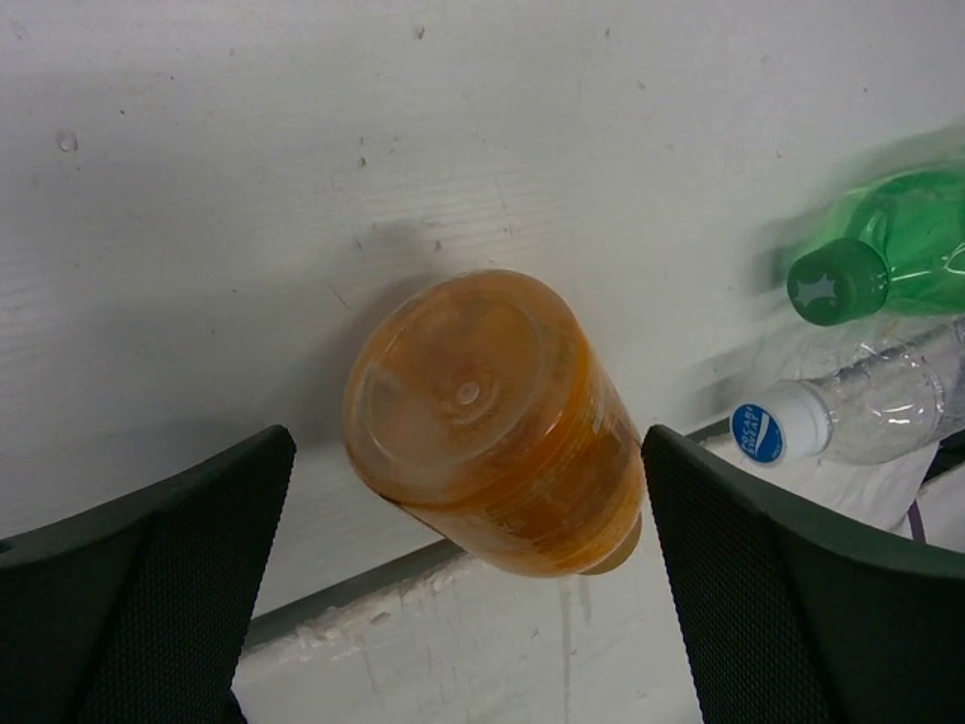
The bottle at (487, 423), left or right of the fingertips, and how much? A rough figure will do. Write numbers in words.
Right: seven millimetres
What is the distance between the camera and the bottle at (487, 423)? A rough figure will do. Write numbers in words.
One hundred twenty-nine millimetres
